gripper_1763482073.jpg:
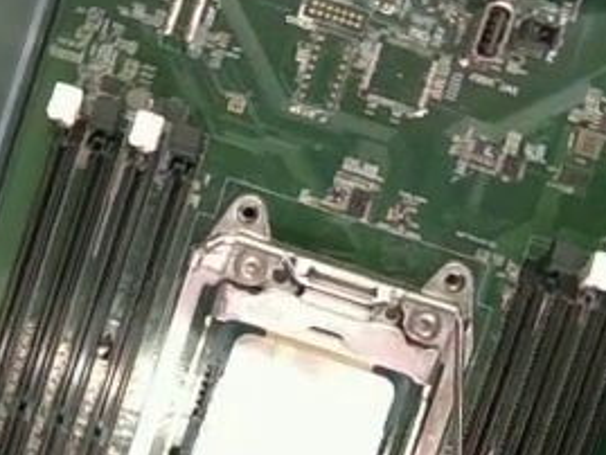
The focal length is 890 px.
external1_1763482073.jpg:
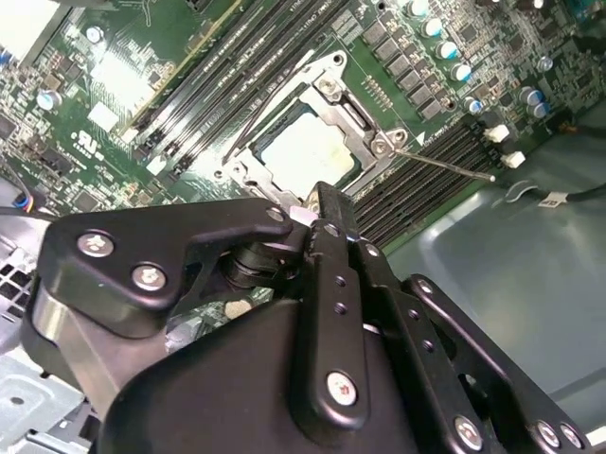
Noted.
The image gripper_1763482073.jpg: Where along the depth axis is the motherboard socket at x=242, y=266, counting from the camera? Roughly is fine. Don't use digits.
nine inches

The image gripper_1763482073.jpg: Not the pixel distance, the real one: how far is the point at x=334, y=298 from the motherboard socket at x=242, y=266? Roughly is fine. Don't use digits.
one inch

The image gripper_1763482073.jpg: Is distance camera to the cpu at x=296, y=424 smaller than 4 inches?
no

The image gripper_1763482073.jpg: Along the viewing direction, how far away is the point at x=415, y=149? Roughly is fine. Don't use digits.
nine inches

